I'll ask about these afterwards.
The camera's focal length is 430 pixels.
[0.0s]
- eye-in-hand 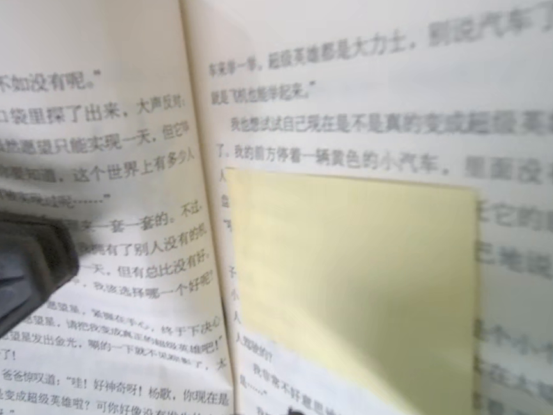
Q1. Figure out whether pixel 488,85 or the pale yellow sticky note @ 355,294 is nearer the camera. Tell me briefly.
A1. Pixel 488,85 is closer.

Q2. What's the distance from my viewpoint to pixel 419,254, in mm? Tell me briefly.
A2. It's about 93 millimeters away.

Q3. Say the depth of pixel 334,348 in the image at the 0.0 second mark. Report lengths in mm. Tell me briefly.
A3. About 118 millimeters.

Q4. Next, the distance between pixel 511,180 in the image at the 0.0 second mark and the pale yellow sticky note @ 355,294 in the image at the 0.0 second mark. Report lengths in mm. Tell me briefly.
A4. Approximately 46 millimeters.

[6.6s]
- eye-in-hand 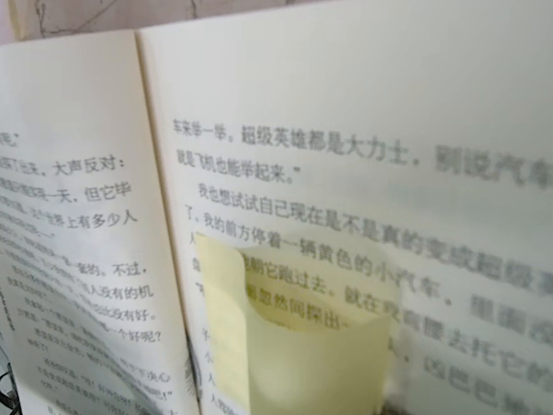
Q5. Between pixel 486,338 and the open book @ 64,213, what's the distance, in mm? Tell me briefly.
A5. 110 millimeters

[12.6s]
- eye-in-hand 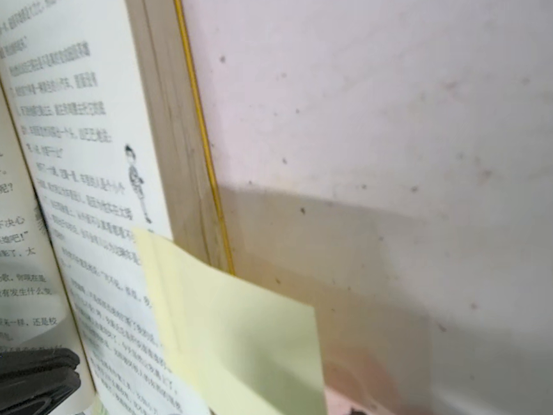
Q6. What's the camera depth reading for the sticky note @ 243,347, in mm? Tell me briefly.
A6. Roughly 107 millimeters.

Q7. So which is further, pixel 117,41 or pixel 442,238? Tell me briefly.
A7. My answer is pixel 117,41.

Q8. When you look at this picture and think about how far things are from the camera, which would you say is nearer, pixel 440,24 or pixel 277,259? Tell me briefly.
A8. Pixel 440,24 is nearer.

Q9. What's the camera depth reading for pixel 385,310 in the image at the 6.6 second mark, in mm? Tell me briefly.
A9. 88 millimeters from the camera.

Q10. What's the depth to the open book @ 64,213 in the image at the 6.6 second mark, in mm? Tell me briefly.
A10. 123 millimeters or so.

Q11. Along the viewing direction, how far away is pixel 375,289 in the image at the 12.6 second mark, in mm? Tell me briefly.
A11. It's 95 millimeters away.

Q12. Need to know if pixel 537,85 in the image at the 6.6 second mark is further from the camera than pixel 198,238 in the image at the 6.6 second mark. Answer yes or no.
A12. No.

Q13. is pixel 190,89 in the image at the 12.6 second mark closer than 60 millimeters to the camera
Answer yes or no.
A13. No.

